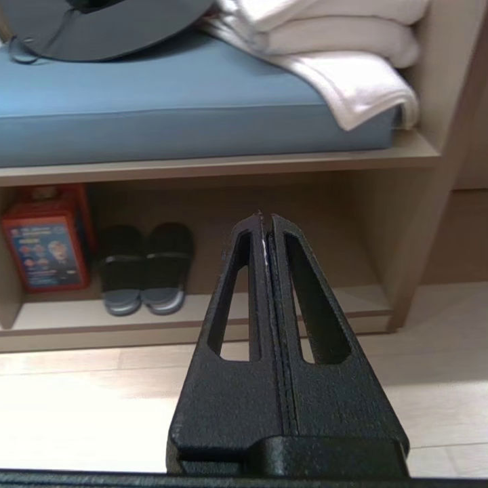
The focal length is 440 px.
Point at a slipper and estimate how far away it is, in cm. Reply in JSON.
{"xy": [169, 248], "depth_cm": 102.4}
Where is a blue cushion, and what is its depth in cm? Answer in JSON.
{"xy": [188, 100], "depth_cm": 66.4}
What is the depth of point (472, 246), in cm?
113.2
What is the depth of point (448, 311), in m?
0.99
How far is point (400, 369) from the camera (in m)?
0.89
